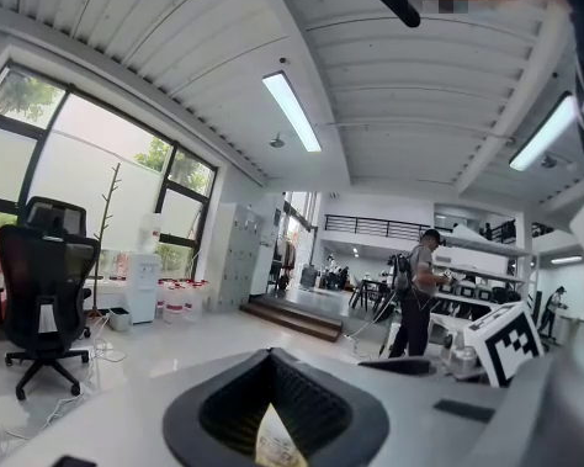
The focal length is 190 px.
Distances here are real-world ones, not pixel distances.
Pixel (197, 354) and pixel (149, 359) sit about 0.47 meters from each other.
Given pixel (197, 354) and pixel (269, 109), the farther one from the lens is pixel (269, 109).
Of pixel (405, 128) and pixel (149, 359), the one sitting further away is pixel (405, 128).
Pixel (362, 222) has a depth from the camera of 5.87 meters.
